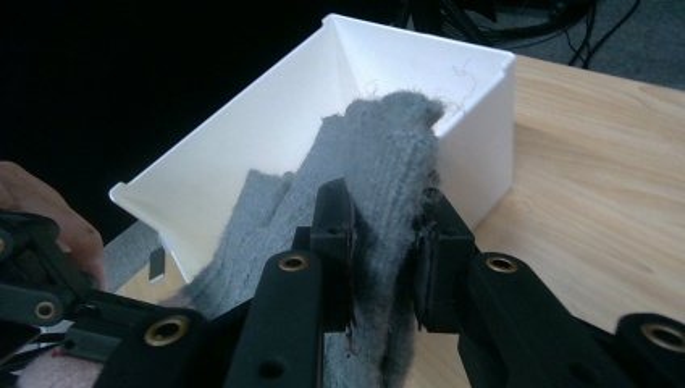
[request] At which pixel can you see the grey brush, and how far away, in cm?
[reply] can't see any grey brush
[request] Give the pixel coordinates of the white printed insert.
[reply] no white printed insert in this image
[request] Is the spot at pixel (x=535, y=49) less than 50 centimetres from the camera? (Y/N)
[reply] N
